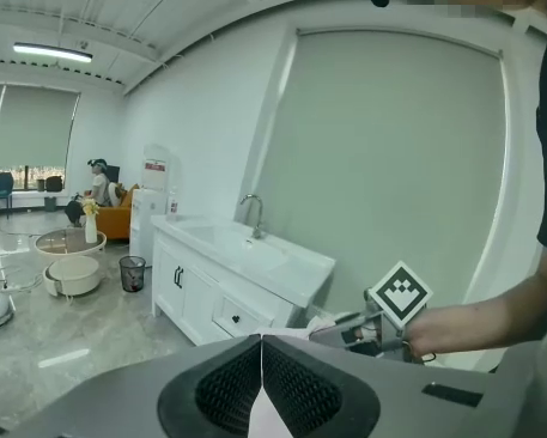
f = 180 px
Prompt: whether the spot at pixel column 420, row 241 is farther from the viewer than the spot at pixel column 151, row 265
Yes or no?
Response: No

Prompt: whether the spot at pixel column 241, row 292 is farther from the viewer than the spot at pixel column 92, row 233
Yes or no?
Response: No

Prompt: whether the spot at pixel column 251, row 154 is farther from the viewer than the spot at pixel column 366, row 238
Yes or no?
Response: Yes

Prompt: Give me the depth of the spot at pixel column 329, row 111.
Response: 119.3 centimetres

